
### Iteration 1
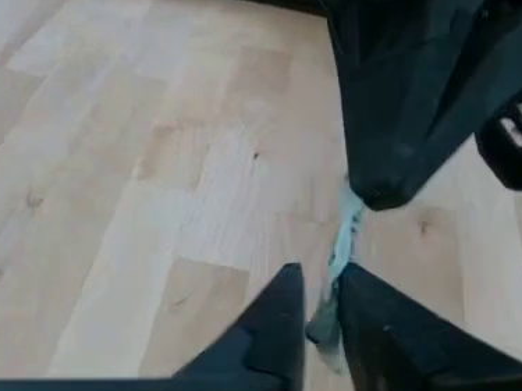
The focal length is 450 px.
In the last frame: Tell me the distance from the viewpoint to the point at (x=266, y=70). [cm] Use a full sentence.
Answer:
Relative to the camera, the point at (x=266, y=70) sits at a depth of 39.7 centimeters.

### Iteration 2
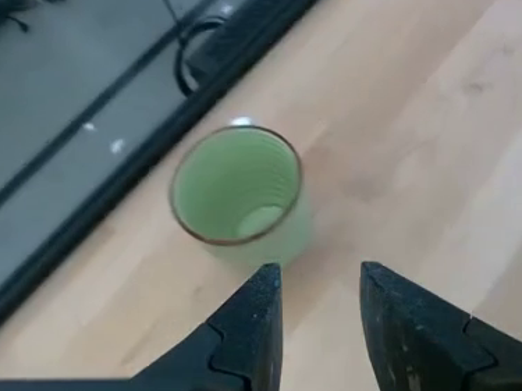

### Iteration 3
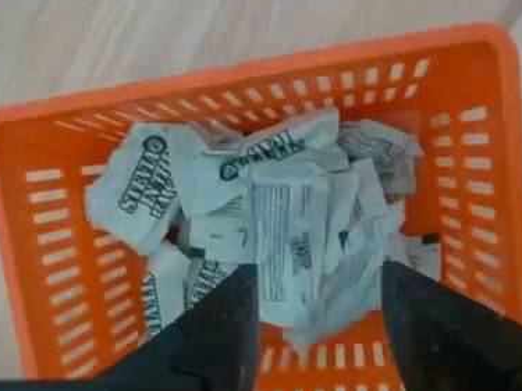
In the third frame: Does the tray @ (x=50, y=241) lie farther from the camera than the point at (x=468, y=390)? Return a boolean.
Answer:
true
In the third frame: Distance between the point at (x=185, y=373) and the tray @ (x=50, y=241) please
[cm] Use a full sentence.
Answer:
Going straight from the point at (x=185, y=373) to the tray @ (x=50, y=241) covers 11.4 centimeters.

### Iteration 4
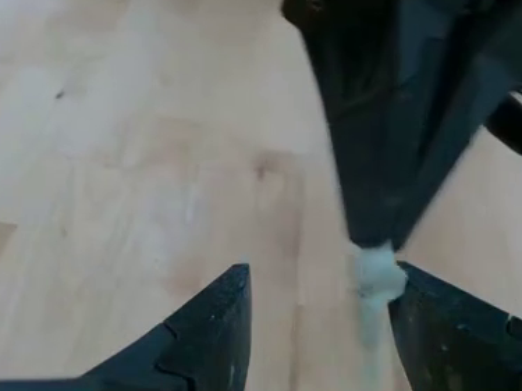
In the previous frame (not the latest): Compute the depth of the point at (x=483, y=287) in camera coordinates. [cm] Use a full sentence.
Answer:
By my estimate, the point at (x=483, y=287) is 13.3 centimeters from the camera.
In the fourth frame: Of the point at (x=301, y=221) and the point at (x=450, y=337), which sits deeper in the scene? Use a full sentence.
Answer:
When the point at (x=301, y=221) and the point at (x=450, y=337) are compared by camera distance, the farther is the point at (x=301, y=221).
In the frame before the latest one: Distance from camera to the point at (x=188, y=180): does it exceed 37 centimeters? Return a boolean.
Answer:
false
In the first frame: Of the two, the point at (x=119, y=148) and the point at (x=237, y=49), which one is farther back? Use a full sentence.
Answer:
Between the point at (x=237, y=49) and the point at (x=119, y=148), the one that lies farther from the camera is the point at (x=237, y=49).
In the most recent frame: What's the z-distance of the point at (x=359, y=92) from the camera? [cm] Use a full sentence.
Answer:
The point at (x=359, y=92) has a depth from the camera of 11.4 centimeters.
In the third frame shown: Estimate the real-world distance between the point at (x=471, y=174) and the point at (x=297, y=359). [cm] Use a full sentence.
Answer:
A straight line from the point at (x=471, y=174) to the point at (x=297, y=359) would be 9.0 centimeters long.
